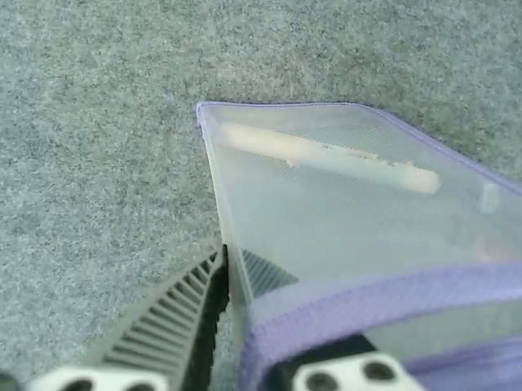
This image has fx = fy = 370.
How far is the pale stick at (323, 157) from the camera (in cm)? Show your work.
True size ≈ 14.9 cm
Endpoints: (223, 136), (441, 183)
Apparent size = √((441 − 223)² + (183 − 136)²) = 223 px
Distance from the camera = focal length × true size ÷ apparent size = 370 × 14.9 ÷ 223 = 24.7 cm
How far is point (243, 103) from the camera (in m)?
0.268
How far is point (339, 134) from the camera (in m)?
0.248
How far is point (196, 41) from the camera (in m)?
0.266
